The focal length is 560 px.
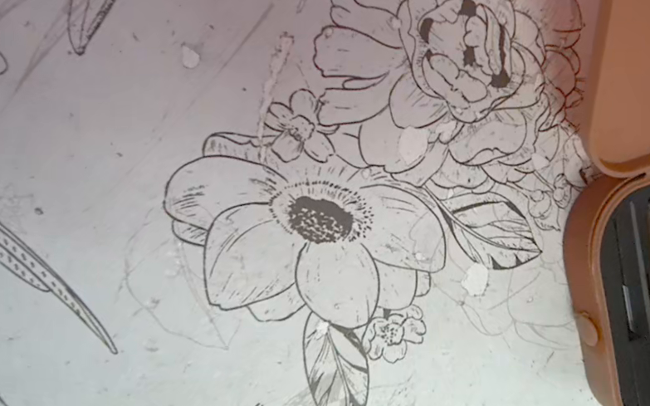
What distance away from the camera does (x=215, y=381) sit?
210 millimetres

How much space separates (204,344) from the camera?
0.208 metres

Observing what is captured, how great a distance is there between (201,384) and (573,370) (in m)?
0.151

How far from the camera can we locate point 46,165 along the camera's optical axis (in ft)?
0.639

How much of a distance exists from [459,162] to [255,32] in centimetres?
8.6

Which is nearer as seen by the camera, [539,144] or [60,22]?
[60,22]

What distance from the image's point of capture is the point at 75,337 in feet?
0.662

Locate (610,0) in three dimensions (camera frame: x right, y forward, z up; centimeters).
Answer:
(9.1, 16.1, 6.1)

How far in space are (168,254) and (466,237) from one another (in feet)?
0.350

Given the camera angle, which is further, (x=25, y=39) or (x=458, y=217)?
(x=458, y=217)

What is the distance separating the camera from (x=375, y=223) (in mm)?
212

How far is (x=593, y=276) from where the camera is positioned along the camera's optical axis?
0.693 ft

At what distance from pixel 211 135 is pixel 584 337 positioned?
169 millimetres

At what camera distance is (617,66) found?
0.574 feet

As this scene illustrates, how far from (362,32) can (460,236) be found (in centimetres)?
8.2

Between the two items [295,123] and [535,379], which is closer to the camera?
[295,123]

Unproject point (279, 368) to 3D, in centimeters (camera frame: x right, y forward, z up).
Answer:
(-1.4, 21.2, -5.5)

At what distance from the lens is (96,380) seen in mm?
204

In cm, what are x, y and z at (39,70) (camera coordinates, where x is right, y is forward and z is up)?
(-8.2, 19.1, 3.8)

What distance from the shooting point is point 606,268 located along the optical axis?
211mm

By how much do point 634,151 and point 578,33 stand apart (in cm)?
5.3
